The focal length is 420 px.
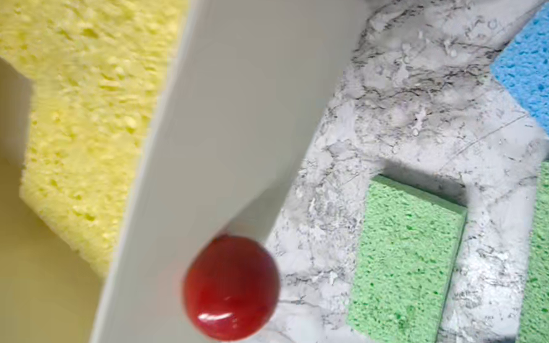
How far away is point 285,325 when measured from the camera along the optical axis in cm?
39.7

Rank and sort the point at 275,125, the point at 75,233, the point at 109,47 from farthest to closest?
the point at 75,233
the point at 109,47
the point at 275,125

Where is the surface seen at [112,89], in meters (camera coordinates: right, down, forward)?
(-0.055, -0.028, 0.170)

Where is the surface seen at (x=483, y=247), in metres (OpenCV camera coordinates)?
(0.142, 0.049, 0.259)

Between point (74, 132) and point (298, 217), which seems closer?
point (74, 132)

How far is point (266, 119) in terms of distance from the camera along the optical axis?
0.395 ft

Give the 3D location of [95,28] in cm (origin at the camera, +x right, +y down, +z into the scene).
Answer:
(-5.9, -4.7, 16.5)

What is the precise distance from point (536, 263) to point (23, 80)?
0.28 metres

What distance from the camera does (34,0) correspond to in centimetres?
17.7

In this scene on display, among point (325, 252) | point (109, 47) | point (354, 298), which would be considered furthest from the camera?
point (325, 252)

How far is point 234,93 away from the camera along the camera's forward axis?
0.10m

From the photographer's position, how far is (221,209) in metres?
0.13

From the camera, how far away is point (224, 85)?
0.10 meters

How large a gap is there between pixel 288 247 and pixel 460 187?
0.549 ft

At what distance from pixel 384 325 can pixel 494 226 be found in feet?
0.35

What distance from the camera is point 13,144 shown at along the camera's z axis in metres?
0.24

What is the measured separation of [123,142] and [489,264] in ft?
0.74

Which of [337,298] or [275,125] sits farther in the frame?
[337,298]

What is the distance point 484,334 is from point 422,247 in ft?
0.25

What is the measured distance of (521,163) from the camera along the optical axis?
23.2cm

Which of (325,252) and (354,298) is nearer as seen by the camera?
(354,298)

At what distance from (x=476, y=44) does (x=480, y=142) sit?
59mm

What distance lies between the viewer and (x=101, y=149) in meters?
0.20
